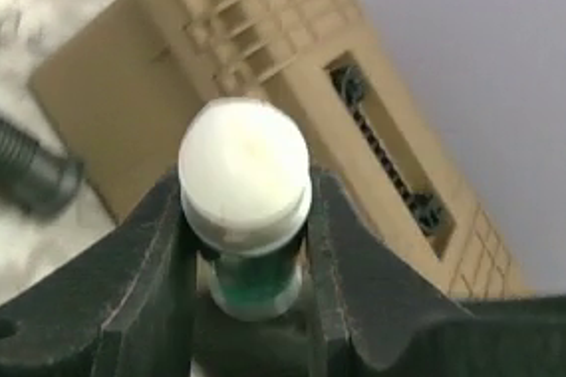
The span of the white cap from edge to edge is 2cm.
